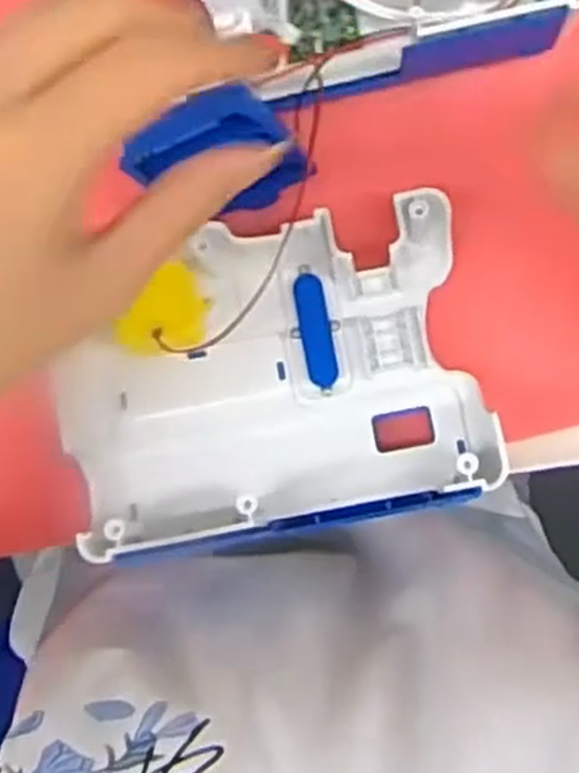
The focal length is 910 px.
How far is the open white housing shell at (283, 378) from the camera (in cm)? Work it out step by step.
Edges: (61, 444), (471, 375)
Physical size ≈ 18.6 cm
Size in the image = √((471 − 61)² + (444 − 375)²) = 416 px
Distance = focal length × physical size / size in the image = 910 × 18.6 / 416 = 40.7 cm
